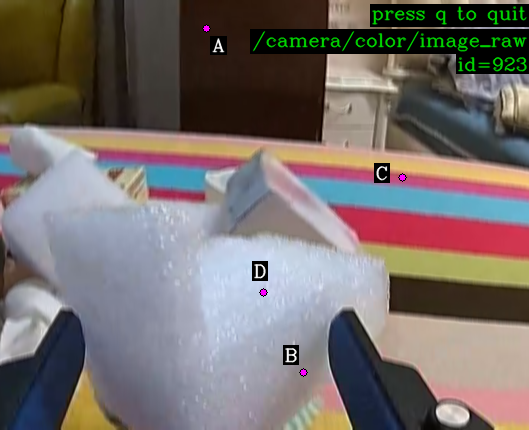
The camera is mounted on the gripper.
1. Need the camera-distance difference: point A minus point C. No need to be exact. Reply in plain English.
The front-to-back separation from point C back to point A is 12 inches.
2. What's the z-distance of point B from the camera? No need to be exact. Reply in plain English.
Seen from the camera, point B lies at a depth of 5 inches.
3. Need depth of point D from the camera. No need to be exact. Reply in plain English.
From where the picture was taken, point D is about 5 inches away.
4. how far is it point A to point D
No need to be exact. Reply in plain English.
Going straight from point A to point D covers 30 inches.
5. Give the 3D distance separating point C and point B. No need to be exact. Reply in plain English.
Taking depth into account, point C and point B are 16 inches apart.
